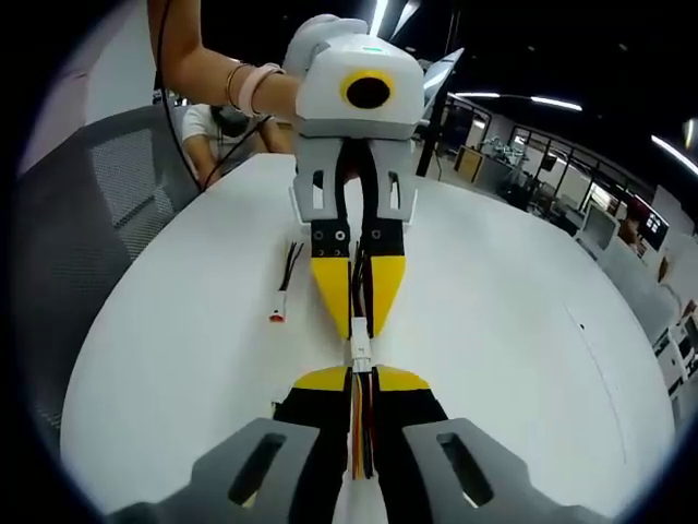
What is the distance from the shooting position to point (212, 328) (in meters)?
0.140

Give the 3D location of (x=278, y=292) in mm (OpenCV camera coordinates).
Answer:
(-62, 24, 177)

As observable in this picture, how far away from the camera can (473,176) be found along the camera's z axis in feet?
12.543

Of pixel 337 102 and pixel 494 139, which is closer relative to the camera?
pixel 337 102

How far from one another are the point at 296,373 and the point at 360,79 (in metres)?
0.176

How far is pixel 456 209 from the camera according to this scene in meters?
0.435

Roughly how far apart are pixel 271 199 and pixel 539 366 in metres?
0.396

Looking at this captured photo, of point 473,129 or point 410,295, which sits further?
point 473,129

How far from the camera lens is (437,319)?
0.191 metres

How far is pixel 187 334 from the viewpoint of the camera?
0.129 metres

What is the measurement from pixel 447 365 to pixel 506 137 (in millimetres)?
6095

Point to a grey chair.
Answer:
[120, 186]

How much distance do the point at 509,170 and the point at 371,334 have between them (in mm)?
5041

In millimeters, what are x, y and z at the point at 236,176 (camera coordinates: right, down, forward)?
(-222, -161, 364)

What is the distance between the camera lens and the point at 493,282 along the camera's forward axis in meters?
0.255

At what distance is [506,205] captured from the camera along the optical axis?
607mm

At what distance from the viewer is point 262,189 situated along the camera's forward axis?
0.332m

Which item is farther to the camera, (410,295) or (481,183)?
(481,183)
